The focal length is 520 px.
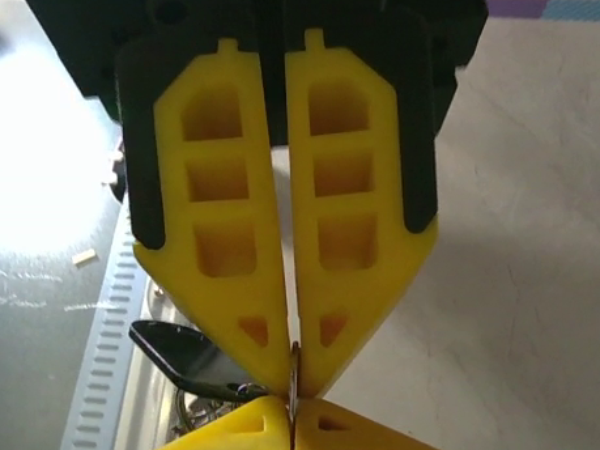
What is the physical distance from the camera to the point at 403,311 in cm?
44.7

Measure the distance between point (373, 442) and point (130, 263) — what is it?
423 mm

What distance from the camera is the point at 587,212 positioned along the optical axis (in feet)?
1.647

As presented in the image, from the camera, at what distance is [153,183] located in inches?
3.44

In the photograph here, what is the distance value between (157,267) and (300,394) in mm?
33

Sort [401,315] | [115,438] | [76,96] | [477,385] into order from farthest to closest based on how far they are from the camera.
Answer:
[76,96] > [401,315] > [477,385] > [115,438]

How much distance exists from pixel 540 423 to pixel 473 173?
0.240 metres

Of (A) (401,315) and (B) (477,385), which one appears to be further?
(A) (401,315)

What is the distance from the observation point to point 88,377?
41.1 cm

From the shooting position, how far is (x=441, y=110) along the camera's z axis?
141 mm

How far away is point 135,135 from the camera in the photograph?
0.290ft

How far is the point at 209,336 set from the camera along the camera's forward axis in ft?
0.297

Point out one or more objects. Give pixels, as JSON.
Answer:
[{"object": "black-headed key", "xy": [182, 359]}]

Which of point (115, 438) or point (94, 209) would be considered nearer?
point (115, 438)

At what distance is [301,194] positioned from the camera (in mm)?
88

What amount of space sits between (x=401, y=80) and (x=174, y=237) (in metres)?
0.048

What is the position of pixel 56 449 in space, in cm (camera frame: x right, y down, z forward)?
(-18.7, 17.3, 38.3)

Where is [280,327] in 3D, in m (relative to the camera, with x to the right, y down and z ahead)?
(-0.003, 0.017, 0.087)
